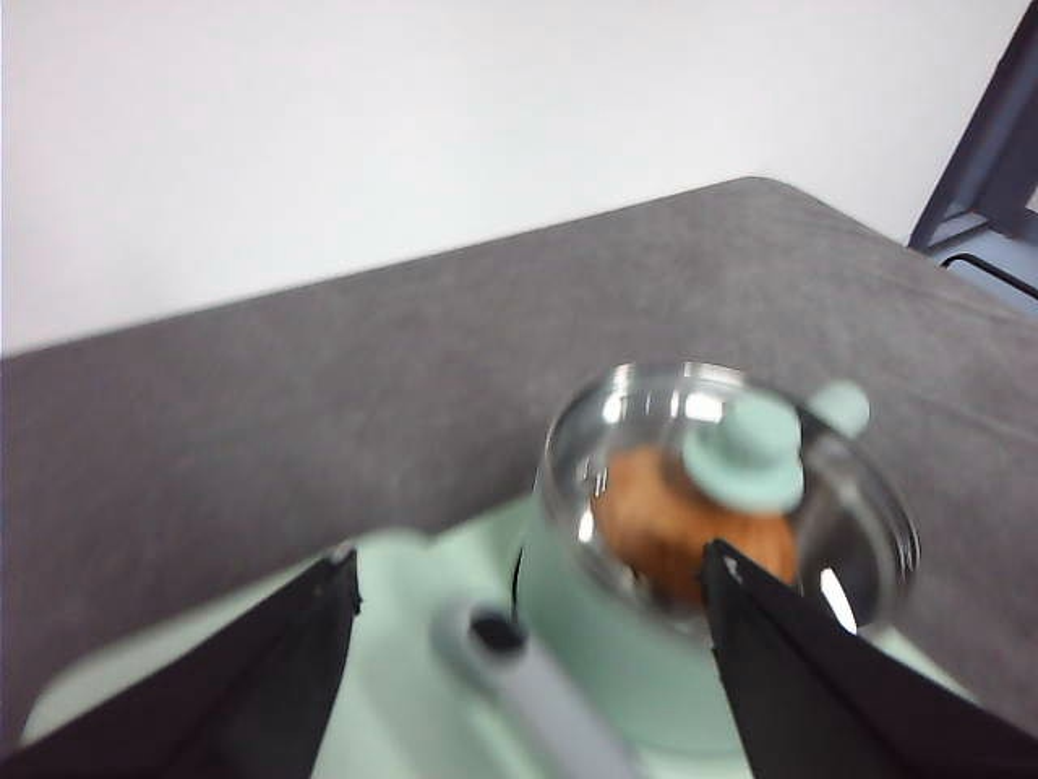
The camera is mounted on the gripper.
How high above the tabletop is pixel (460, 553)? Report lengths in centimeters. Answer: 5.3 cm.
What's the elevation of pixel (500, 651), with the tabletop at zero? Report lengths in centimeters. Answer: 12.8 cm.
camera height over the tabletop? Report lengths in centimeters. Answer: 36.0 cm.
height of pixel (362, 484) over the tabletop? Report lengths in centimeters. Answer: 0.0 cm.
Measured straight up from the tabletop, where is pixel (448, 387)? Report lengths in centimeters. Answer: 0.0 cm.
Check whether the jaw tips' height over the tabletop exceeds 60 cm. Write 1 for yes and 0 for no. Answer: 0.
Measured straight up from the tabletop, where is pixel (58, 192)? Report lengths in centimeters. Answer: 10.5 cm.
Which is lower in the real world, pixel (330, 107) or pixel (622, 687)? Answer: Pixel (622, 687).
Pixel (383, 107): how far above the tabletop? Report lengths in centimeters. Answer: 13.8 cm.
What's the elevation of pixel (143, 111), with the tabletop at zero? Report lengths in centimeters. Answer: 15.1 cm.
